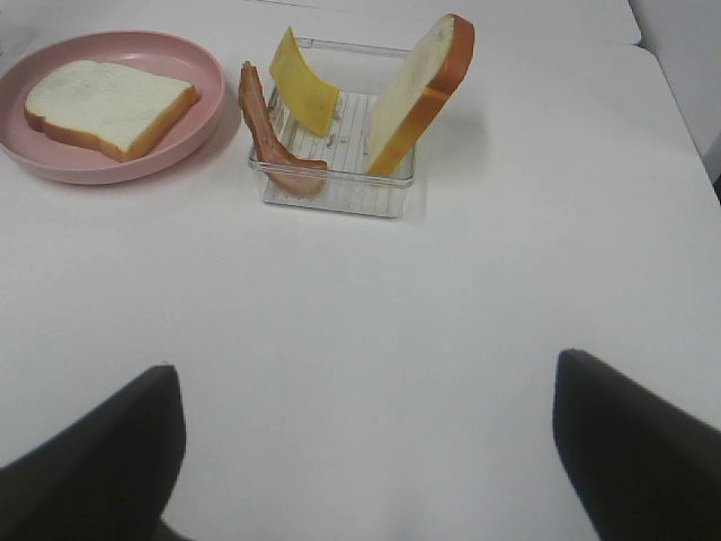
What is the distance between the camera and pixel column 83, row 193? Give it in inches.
It's roughly 18.6 in from the lens.

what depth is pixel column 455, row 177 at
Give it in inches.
About 20.2 in from the camera.

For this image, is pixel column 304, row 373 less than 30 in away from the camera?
Yes.

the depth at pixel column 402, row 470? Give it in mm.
Its depth is about 344 mm.

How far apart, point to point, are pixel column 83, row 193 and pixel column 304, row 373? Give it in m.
My estimate is 0.251 m.

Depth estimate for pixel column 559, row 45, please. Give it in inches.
About 26.1 in from the camera.

